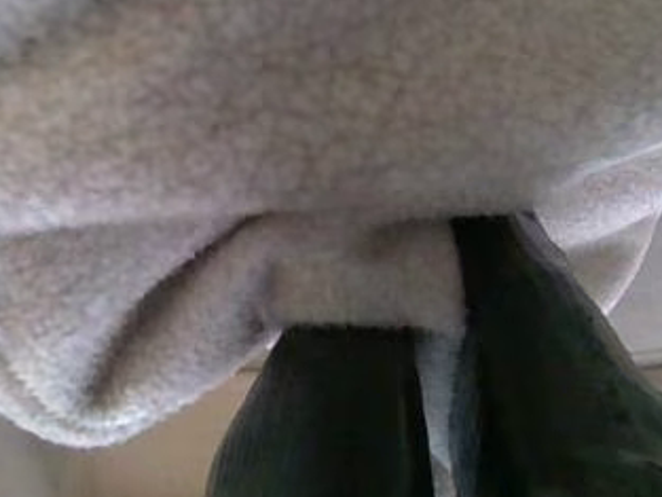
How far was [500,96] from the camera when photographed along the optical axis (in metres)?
0.063

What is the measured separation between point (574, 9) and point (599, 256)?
0.214 feet

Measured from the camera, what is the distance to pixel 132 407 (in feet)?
0.250

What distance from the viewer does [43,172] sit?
2.35 inches

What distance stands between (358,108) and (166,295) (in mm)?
23

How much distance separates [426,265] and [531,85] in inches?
0.62

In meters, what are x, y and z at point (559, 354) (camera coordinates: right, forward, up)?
(0.016, 0.063, -0.008)

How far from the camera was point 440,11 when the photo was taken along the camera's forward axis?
0.061 meters

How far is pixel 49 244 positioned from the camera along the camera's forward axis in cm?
6.6

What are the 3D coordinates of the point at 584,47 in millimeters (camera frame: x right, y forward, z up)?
(20, 65, 15)

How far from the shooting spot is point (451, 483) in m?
0.074

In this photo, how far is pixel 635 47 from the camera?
0.066 metres

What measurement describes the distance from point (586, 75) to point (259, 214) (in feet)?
0.090

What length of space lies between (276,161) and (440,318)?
0.055ft

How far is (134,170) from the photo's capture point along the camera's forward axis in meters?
0.061

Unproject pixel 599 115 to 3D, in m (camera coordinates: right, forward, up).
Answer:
(0.021, 0.067, 0.010)

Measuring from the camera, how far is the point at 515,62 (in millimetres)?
63
